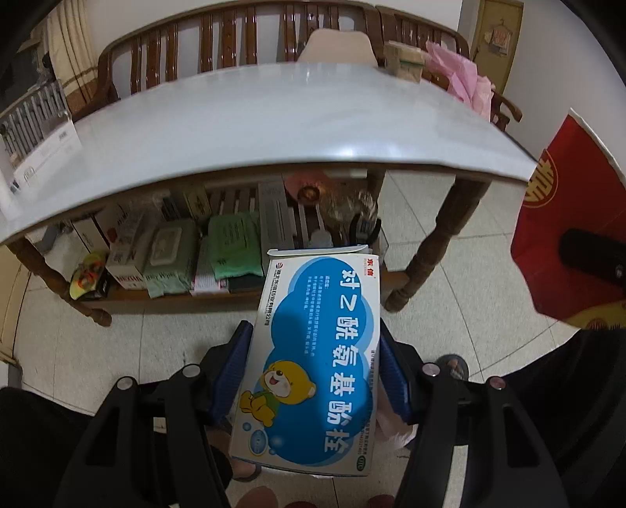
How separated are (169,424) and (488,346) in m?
0.835

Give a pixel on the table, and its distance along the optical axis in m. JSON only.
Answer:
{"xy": [274, 117], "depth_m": 0.199}

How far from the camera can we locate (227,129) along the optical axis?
0.187m

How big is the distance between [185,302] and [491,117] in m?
1.609

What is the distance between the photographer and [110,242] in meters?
0.422

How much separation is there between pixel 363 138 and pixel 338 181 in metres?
0.498

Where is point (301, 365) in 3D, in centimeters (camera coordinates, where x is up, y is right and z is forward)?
(-4.3, -0.4, 9.5)

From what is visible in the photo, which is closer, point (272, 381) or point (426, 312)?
point (272, 381)

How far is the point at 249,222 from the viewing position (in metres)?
0.501

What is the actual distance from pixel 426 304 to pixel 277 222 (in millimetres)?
497

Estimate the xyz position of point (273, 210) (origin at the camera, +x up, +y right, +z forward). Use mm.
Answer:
(115, -83, 513)

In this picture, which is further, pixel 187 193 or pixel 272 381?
pixel 187 193

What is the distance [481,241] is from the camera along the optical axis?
82.4cm

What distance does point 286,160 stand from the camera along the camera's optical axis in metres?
0.167

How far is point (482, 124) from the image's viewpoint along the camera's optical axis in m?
0.262

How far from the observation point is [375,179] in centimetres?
67.2

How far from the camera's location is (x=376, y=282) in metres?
0.114

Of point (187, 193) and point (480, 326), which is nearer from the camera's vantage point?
point (187, 193)
